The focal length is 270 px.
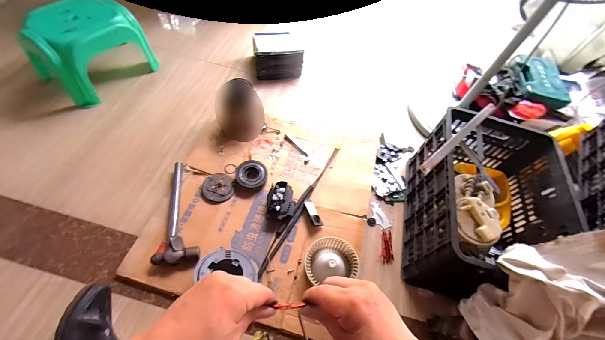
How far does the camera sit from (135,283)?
2.387 feet

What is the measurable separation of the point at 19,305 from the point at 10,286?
6.6cm

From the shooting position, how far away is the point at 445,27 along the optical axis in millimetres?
1321

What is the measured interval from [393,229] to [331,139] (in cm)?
39.8

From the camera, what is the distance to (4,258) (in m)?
0.737

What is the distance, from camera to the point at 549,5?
781 mm

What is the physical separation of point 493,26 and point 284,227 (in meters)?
1.314

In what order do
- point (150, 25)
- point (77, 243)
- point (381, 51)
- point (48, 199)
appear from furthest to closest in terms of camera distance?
1. point (150, 25)
2. point (381, 51)
3. point (48, 199)
4. point (77, 243)

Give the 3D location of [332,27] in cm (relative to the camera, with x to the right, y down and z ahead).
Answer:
(15.3, -73.4, 140.0)

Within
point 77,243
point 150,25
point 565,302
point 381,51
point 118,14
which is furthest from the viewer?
point 150,25

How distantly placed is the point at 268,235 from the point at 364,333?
59.3cm

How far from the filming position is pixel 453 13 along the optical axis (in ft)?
4.238

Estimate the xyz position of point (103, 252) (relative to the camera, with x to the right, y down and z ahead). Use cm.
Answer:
(-56.0, 23.0, 76.5)

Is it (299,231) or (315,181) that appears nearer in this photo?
(299,231)

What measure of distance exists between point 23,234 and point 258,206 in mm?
657

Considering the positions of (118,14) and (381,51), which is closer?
(118,14)

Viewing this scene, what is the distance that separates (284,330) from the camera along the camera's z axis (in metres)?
0.704

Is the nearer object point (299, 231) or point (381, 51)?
point (299, 231)

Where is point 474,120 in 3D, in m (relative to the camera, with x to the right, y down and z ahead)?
(0.491, -0.141, 0.776)

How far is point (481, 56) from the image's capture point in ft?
4.156

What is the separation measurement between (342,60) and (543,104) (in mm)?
879

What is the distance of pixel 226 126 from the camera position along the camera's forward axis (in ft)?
3.318

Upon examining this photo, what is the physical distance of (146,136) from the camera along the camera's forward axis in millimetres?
1022
